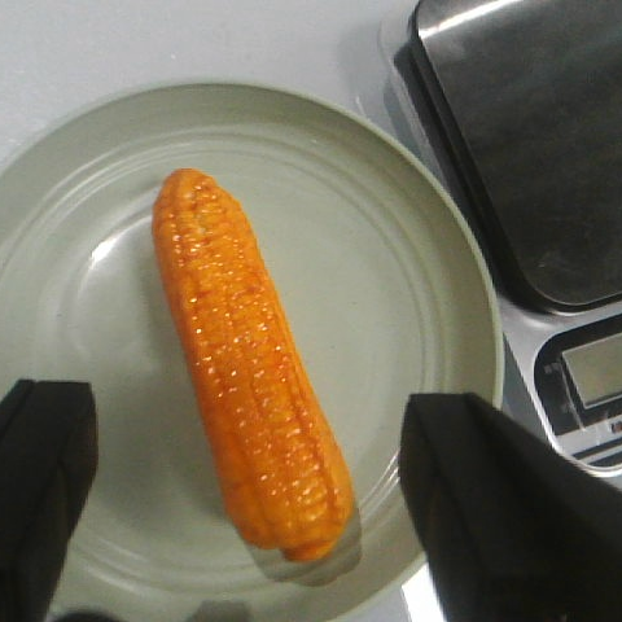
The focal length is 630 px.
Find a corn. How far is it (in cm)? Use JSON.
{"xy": [277, 460], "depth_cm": 18.9}
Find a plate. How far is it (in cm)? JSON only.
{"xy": [48, 294], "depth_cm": 23.7}
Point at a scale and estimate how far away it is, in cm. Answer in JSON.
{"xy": [537, 97], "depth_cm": 24.8}
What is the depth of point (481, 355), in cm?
22.8
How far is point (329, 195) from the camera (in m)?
0.260
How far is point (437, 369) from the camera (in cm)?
23.8
